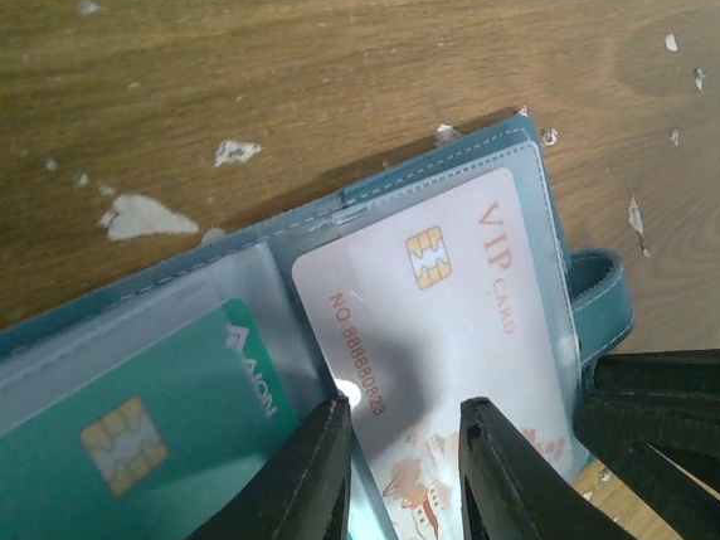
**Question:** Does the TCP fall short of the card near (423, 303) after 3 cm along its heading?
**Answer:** no

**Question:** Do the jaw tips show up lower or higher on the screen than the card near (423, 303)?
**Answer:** lower

